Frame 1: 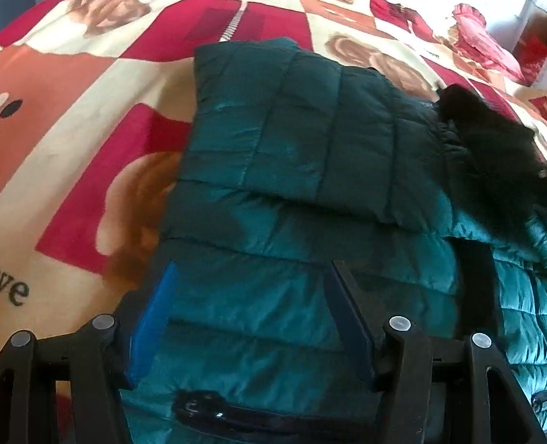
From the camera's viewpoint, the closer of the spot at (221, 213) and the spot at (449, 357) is the spot at (449, 357).
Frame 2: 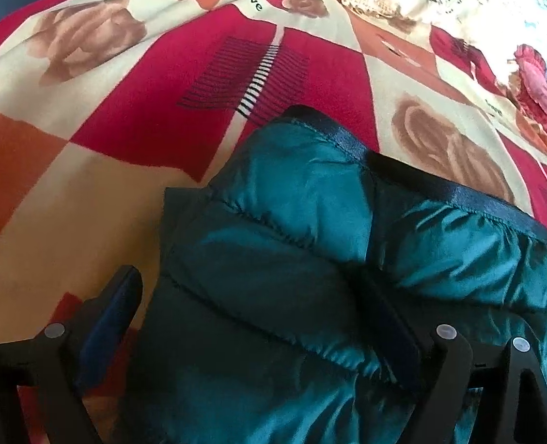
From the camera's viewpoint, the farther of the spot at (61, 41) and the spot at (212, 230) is the spot at (61, 41).
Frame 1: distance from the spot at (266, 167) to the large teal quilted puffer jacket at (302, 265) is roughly 6.4 centimetres
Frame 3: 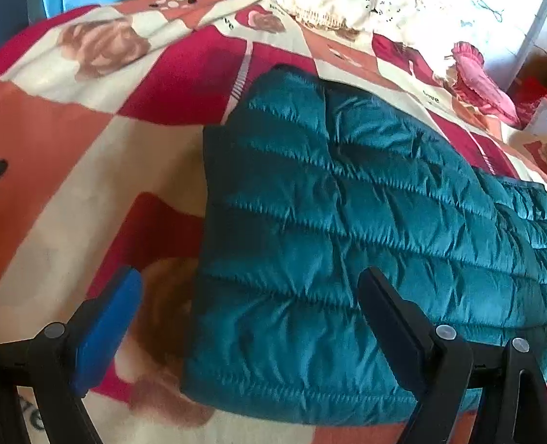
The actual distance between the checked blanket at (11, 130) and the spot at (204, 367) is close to 32.4 centimetres.
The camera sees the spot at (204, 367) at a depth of 13.3 centimetres.
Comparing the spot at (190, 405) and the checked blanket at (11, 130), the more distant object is the checked blanket at (11, 130).
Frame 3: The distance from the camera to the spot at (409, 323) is 8.0 centimetres.
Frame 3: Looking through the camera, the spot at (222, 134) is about 22.9 centimetres away.
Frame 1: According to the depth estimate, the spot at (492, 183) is 18.4 centimetres from the camera.
